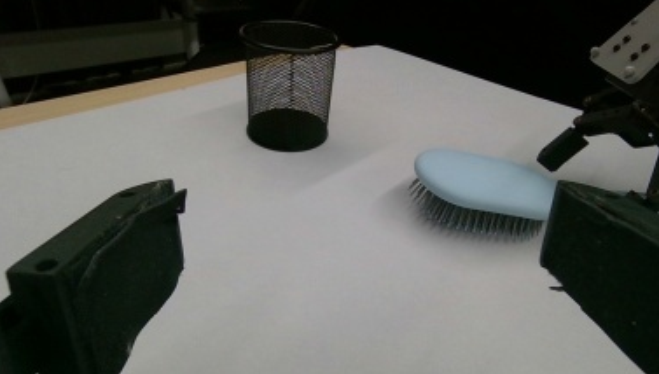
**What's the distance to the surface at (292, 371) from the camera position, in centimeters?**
about 19.1 cm

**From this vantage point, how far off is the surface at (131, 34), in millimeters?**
about 1553 mm

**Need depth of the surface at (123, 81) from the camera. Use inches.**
about 75.8 in

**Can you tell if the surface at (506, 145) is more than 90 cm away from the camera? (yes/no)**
no

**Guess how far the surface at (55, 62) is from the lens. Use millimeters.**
about 1423 mm

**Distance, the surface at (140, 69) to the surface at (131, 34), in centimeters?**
about 47.1 cm

